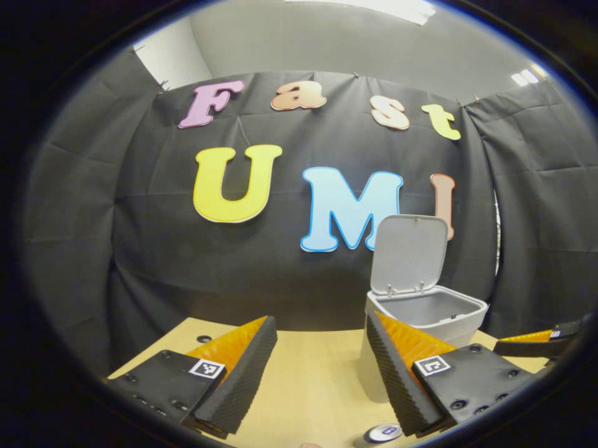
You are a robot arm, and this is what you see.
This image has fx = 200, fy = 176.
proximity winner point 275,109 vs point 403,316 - point 403,316
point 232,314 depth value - 27.1 in
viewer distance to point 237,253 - 27.6 in
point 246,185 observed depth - 28.4 in
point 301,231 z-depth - 28.4 in
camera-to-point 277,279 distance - 27.8 in
